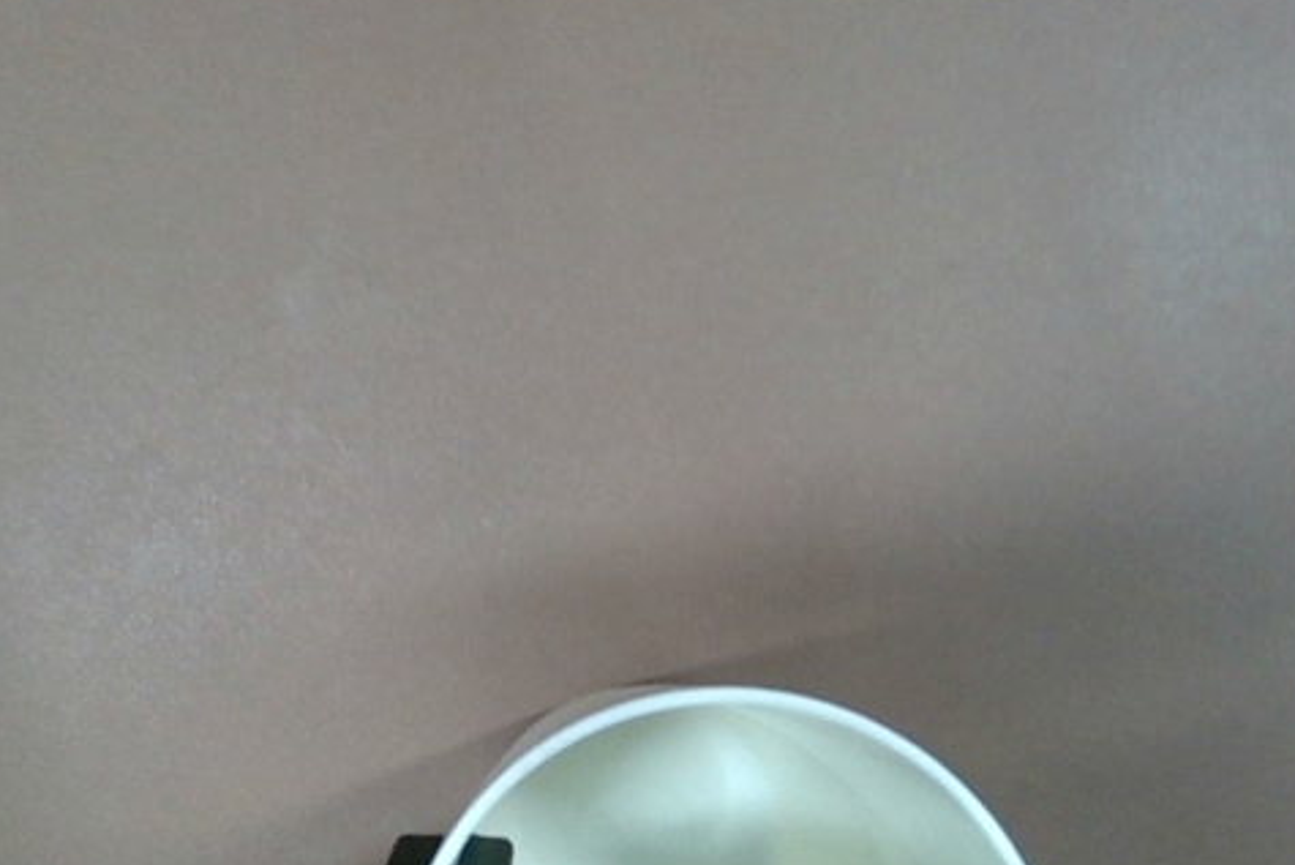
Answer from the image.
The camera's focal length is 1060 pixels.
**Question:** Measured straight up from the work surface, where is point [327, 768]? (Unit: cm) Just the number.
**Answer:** 0

